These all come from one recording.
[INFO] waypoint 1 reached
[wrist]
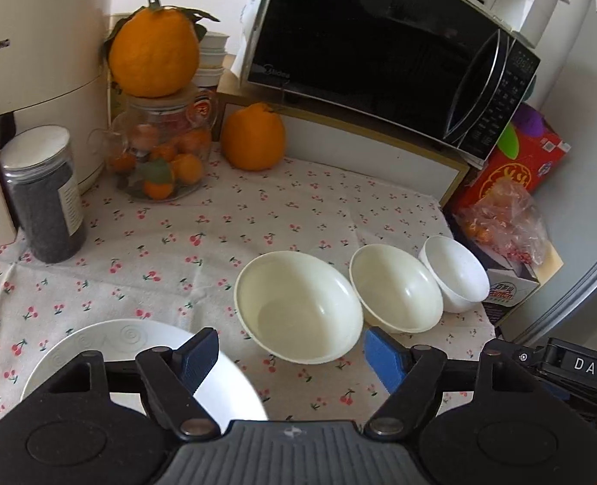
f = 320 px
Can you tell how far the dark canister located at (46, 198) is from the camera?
20.6 cm
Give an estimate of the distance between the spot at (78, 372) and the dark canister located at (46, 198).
21.1 cm
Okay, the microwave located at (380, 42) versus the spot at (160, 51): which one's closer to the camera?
The spot at (160, 51)
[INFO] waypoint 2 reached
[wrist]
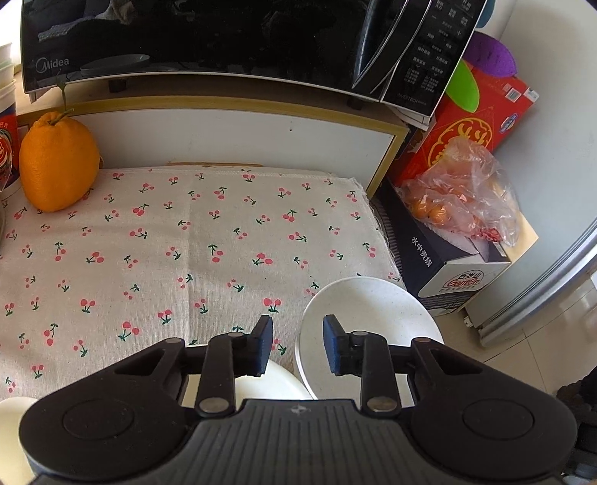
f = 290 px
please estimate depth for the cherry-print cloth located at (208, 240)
23.7 cm
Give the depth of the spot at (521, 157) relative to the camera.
46.7 cm
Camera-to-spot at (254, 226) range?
26.2 cm
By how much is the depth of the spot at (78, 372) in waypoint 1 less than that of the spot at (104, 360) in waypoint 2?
7.3 cm
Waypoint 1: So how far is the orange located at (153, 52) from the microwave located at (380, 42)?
29.4 cm
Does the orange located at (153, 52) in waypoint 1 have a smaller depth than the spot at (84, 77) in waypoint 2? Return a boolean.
False
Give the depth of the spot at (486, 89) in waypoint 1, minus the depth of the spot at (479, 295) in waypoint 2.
-20.6 cm
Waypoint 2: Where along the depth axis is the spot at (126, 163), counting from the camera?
27.7 cm
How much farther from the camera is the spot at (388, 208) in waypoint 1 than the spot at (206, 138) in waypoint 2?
20.3 cm
